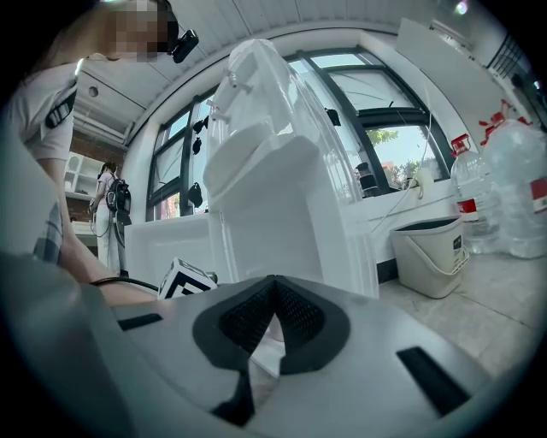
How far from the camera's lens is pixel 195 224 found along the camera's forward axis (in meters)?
0.31

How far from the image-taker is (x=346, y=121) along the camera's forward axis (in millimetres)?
847

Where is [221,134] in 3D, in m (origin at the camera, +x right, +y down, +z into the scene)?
(-0.153, -0.230, 0.318)

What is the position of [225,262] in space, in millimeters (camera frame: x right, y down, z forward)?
(-129, 120, 309)

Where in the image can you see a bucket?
(432, 252)

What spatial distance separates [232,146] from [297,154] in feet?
0.31

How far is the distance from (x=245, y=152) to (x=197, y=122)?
1948 millimetres

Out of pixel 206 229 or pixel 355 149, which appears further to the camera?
pixel 355 149

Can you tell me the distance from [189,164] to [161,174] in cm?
58.9

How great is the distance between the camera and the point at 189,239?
318mm

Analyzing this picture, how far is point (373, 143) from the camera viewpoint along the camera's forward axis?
2.703 ft

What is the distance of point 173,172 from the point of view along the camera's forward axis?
1326mm

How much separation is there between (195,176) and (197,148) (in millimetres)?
372

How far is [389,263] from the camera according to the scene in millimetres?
442

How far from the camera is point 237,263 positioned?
310 millimetres

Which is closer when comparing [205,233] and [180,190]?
[205,233]

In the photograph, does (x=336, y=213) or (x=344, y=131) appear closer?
(x=336, y=213)

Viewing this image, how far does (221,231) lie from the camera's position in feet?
1.04
